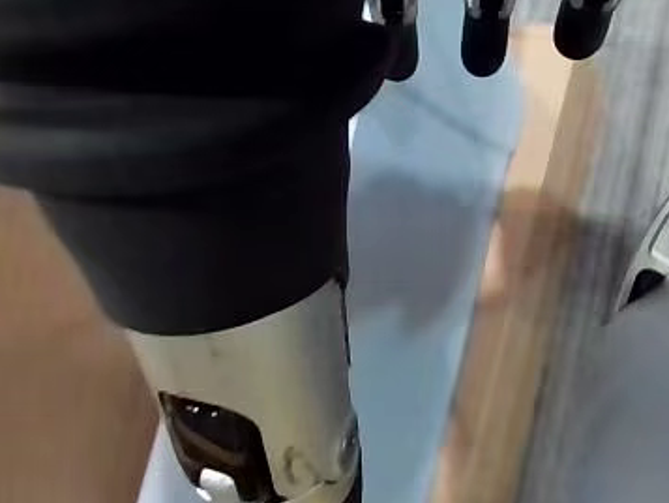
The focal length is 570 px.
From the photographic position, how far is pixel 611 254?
54.3 cm

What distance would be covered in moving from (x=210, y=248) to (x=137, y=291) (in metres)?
0.011

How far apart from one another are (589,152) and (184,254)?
1.825 ft

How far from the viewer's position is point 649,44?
1.775 feet

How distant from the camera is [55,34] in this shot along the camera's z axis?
47mm

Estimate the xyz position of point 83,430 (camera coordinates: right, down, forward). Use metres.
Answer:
(-0.054, 0.038, 0.136)

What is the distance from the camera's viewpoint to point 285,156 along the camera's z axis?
6.1cm

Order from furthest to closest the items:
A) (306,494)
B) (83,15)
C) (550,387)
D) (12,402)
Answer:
1. (550,387)
2. (12,402)
3. (306,494)
4. (83,15)

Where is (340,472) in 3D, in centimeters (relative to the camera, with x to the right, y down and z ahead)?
(0.2, 3.7, 10.2)

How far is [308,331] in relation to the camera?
0.080 meters

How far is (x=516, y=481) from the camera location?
0.554 metres

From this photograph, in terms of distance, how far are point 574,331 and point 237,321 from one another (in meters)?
0.548

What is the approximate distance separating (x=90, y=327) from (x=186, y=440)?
0.053m

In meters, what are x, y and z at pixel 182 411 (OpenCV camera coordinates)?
(-0.020, 0.022, 0.084)

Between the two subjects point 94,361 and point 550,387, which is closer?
point 94,361

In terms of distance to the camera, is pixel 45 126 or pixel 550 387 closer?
pixel 45 126

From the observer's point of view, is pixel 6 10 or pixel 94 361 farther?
pixel 94 361

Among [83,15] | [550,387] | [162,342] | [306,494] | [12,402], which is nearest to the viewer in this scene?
[83,15]

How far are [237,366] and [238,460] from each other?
0.70 inches

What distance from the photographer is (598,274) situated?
1.793 ft

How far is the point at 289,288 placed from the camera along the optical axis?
7.4cm

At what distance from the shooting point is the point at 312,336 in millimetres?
81
